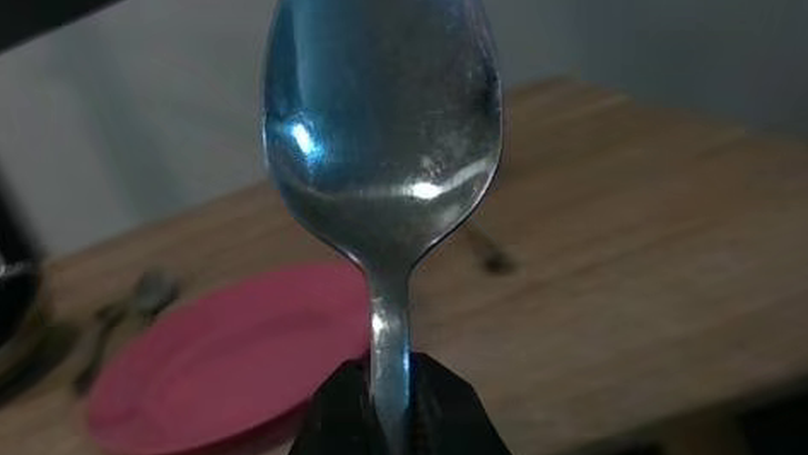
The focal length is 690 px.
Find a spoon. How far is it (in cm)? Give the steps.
Location: (386, 112)
Edge pixels: (274, 181), (492, 181)
Apparent span = 492 − 274 = 218 px
Physical span ≈ 3.8 cm
Distance = focal length × physical span ÷ apparent span = 690 × 3.8 ÷ 218 = 12.0 cm
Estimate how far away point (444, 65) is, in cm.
12.0
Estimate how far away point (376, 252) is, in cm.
11.8
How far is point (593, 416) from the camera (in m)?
0.315
